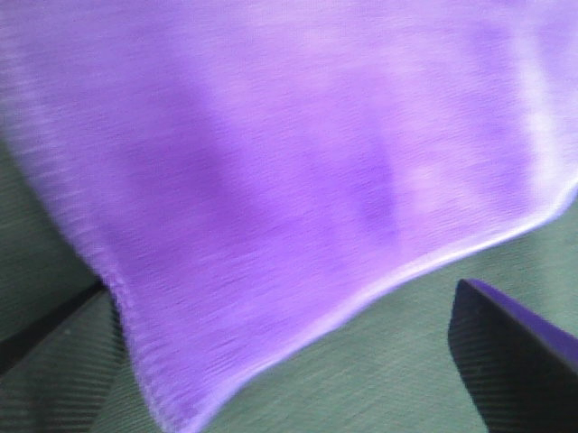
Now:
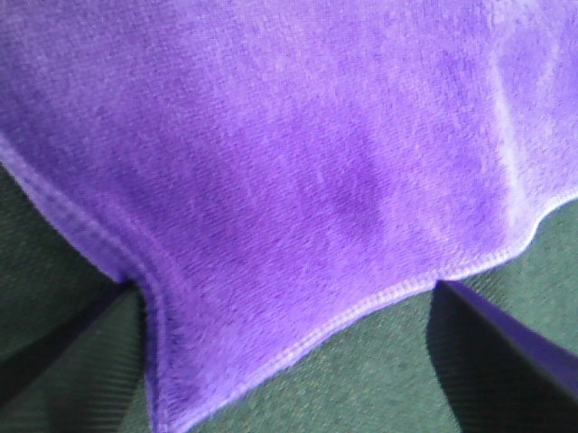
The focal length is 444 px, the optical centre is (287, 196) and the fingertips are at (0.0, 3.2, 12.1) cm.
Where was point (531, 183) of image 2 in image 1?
[562, 151]
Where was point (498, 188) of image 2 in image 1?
[528, 155]
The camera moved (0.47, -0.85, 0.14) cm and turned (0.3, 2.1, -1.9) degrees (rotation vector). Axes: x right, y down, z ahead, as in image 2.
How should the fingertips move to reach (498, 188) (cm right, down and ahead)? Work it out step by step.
In image 1: (528, 155)
Lens distortion: small
Corrected for the turn = (528, 155) rotated by (-0.3, -2.1, 1.9) degrees = (508, 166)
Parallax in y = 166 - 188 = -22 px
Pixels from centre = 166 - 196 = -30 px
Depth = (focal length · move down - pixels from centre · move ahead) / parallax = (444 · (-0.85) - (-30) · 0.14) / (-22) = (-377.4 - (-4.2)) / (-22) = -373.2 / (-22) = 17.0 cm
Right of the camera = (x - centre x) · depth / focal length = (498 - 287) · 17.0 / 444 = 8.1 cm
Down from the camera = (y - centre y) · depth / focal length = (188 - 196) · 17.0 / 444 = -0.3 cm
Offset = (right, down, depth) - fingertips = (8.1, -0.3, 17.0) - (0.0, 3.2, 12.1) = (8.1, -3.5, 4.9) cm
Is that point where the fingertips would close? no
